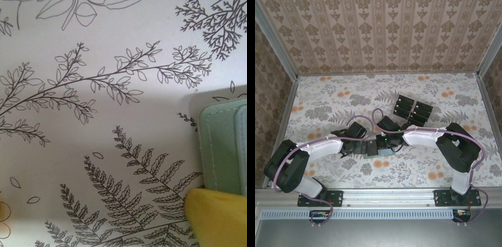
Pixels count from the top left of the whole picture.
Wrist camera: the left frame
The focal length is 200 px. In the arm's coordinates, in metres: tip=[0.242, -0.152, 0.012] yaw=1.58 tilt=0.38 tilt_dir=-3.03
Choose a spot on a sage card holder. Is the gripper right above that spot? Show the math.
Sage card holder: pixel (224, 149)
Where the gripper would land: (98, 195)
Gap right in the image ≈ 0.055 m
Gap up in the image ≈ 0.022 m
Image right, in the arm's axes = (cos(yaw), sin(yaw)) = (cos(1.58), sin(1.58)) = (-0.009, 1.000)
Image up, in the arm's axes = (-sin(yaw), cos(yaw)) = (-1.000, -0.009)
Move = gap right × image right + gap up × image up = 0.055 × (-0.009, 1.000) + 0.022 × (-1.000, -0.009) = (-0.022, 0.055) m
Goal = tip + move = (0.242, -0.152) + (-0.022, 0.055) = (0.220, -0.097) m
Length of the move = √((-0.022)² + 0.055²) = 0.059 m
Lined up (within 0.02 m)? 0.059 ≥ 0.02, so no
